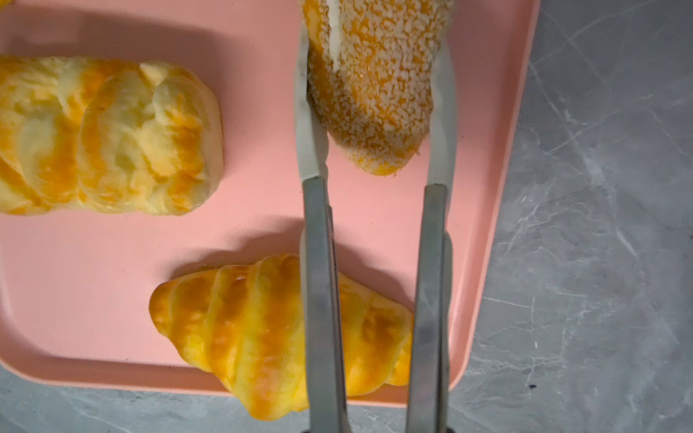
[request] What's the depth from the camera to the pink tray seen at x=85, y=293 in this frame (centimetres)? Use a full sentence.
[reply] In camera coordinates, the pink tray seen at x=85, y=293 has a depth of 20.9cm.
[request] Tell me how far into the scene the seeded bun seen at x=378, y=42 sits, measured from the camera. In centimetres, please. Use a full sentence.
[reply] The distance from the camera to the seeded bun seen at x=378, y=42 is 12.5cm.
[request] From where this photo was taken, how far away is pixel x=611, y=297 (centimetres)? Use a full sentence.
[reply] From the lens, pixel x=611, y=297 is about 20.4cm away.
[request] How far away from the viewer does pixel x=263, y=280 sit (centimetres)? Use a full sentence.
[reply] Pixel x=263, y=280 sits 16.9cm from the camera.
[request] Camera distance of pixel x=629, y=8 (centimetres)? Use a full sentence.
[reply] The distance between the camera and pixel x=629, y=8 comes out to 17.2cm.
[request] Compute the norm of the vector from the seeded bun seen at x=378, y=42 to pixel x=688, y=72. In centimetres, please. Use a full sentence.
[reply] Going straight from the seeded bun seen at x=378, y=42 to pixel x=688, y=72 covers 17.2cm.
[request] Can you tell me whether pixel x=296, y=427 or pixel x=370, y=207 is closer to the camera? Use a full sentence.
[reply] Comparing pixel x=296, y=427 with pixel x=370, y=207, the nearer to the camera is pixel x=370, y=207.
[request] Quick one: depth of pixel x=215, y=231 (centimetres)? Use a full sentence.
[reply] From the lens, pixel x=215, y=231 is about 19.9cm away.
